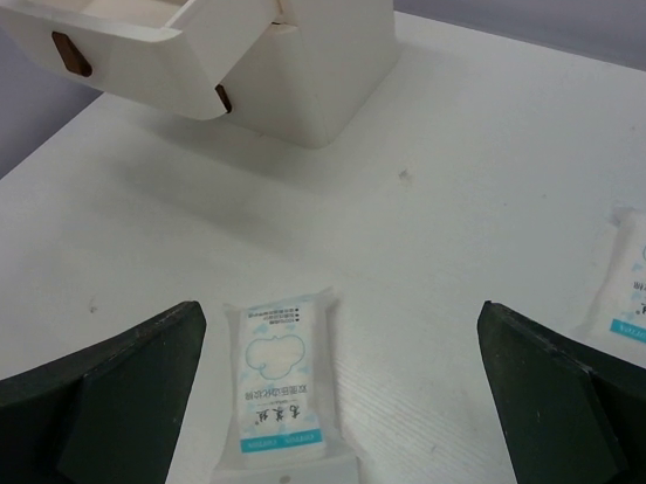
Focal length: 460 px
[INFO] the packet at column 277, row 389 z-depth: 13.9 inches
[INFO] the spot at column 180, row 255 z-depth: 19.5 inches
[INFO] the spot at column 150, row 364 z-depth: 4.4 inches
[INFO] the spot at column 31, row 346 z-depth: 18.6 inches
[INFO] the spot at column 146, row 142 z-depth: 24.0 inches
[INFO] the spot at column 527, row 253 z-depth: 16.4 inches
[INFO] sensor-to-spot at column 341, row 33 distance: 18.6 inches
[INFO] depth at the spot at column 280, row 345: 14.7 inches
